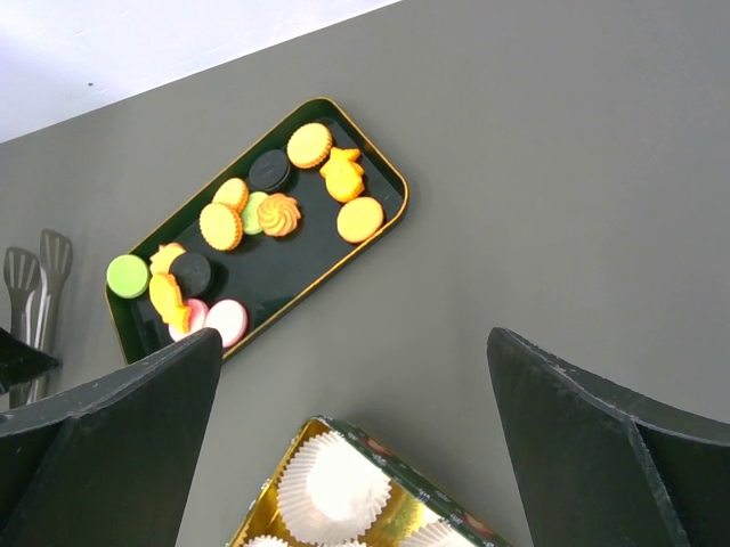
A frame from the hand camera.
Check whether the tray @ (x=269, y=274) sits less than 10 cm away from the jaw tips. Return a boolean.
false
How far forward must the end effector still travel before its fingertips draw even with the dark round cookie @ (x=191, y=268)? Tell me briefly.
Around 20.7 cm forward.
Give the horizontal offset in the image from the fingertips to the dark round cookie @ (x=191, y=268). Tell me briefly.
Approximately 16.5 cm left.
